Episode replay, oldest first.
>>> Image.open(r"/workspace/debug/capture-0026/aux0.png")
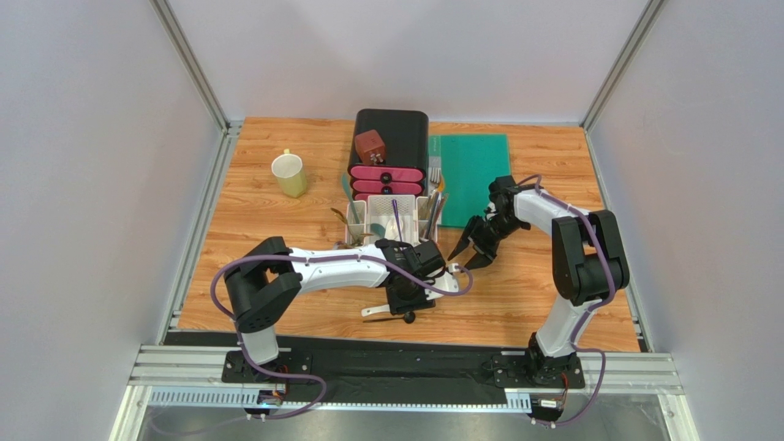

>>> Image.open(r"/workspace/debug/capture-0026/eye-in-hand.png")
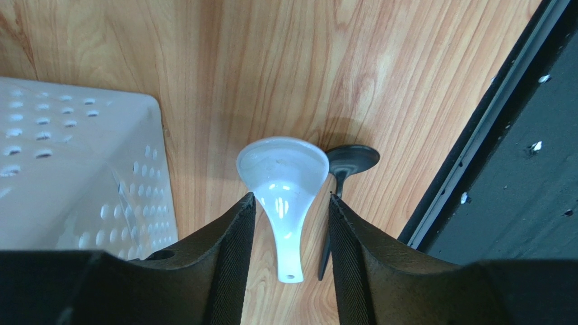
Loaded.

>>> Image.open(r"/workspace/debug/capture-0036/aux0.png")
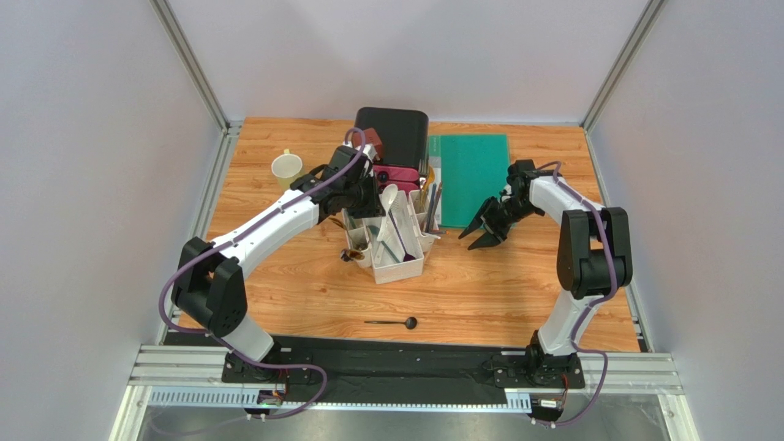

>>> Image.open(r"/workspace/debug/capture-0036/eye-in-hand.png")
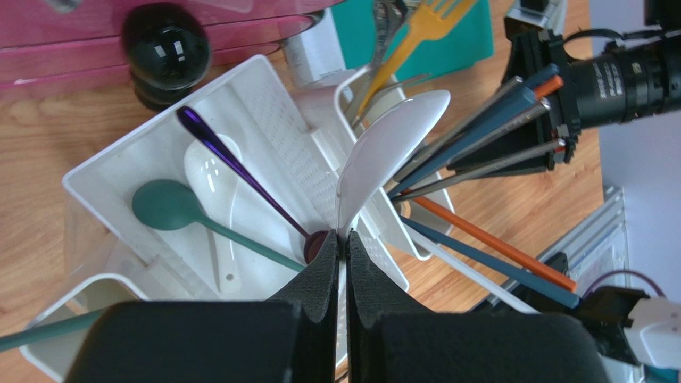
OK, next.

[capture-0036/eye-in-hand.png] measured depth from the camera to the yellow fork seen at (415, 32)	17 cm
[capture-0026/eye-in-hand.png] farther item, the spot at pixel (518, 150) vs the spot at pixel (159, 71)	The spot at pixel (518, 150)
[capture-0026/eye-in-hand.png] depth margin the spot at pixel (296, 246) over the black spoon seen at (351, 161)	3 cm
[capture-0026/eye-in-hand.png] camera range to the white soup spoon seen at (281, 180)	14 cm
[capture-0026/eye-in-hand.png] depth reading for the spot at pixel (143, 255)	14 cm
